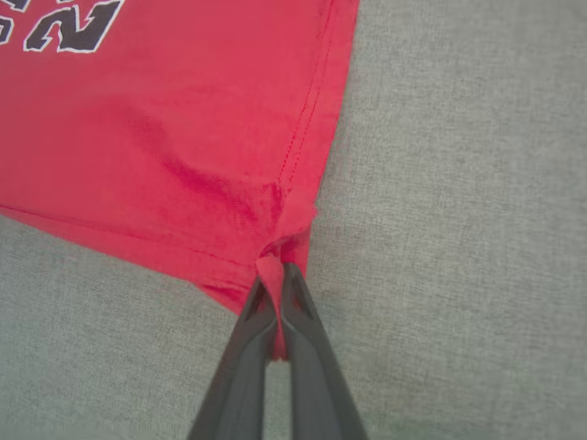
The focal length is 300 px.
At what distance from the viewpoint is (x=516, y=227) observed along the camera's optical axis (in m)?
0.14

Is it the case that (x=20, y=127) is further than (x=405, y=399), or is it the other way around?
(x=20, y=127)

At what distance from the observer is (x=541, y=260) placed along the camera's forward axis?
130 millimetres

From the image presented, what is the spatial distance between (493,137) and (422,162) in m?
0.04

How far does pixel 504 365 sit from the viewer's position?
11.9 cm

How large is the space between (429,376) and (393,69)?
15.0 centimetres

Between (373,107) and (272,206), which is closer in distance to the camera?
(272,206)

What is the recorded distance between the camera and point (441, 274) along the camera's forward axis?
5.21 inches

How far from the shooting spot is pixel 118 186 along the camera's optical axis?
0.15 metres

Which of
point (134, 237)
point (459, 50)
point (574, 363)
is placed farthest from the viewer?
point (459, 50)

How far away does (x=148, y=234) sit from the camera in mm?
147

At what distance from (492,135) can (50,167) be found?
9.10 inches

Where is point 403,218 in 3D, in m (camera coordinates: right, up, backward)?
(0.050, 0.001, -0.142)

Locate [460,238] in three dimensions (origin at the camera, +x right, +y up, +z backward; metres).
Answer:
(0.073, -0.008, -0.137)

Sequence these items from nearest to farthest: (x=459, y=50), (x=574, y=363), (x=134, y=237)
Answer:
1. (x=574, y=363)
2. (x=134, y=237)
3. (x=459, y=50)

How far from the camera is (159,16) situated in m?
0.18

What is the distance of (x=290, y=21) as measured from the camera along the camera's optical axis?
173 mm

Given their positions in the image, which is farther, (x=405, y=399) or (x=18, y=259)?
(x=18, y=259)

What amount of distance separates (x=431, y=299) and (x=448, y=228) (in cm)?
3.3

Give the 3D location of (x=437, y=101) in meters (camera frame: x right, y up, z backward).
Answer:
(0.071, 0.059, -0.159)

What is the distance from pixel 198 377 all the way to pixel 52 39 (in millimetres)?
226

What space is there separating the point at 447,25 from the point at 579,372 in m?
0.18

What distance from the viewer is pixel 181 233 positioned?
145 millimetres
